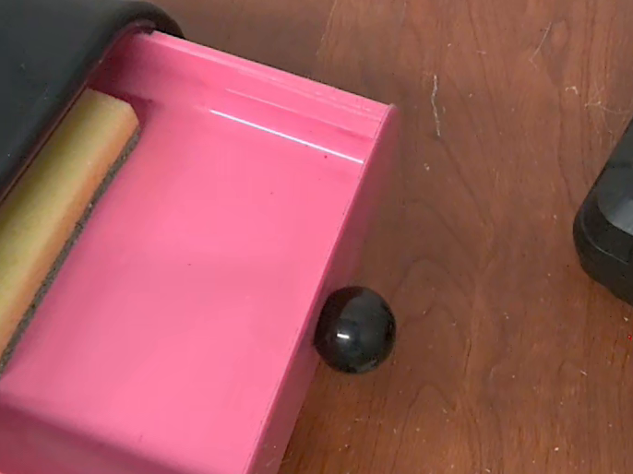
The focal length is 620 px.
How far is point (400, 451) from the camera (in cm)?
33.4
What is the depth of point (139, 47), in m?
0.260
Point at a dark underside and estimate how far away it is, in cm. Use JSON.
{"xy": [19, 240], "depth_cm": 22.9}
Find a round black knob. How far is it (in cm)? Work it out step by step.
Pixel: (355, 326)
Endpoints: (319, 317), (394, 345)
Apparent span = sqrt((394 - 319)^2 + (345 - 317)^2) = 80 px
Actual span: about 3.1 cm
Depth = focal length * actual span / apparent span = 620 * 3.1 / 80 = 24.0 cm
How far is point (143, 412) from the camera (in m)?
0.232
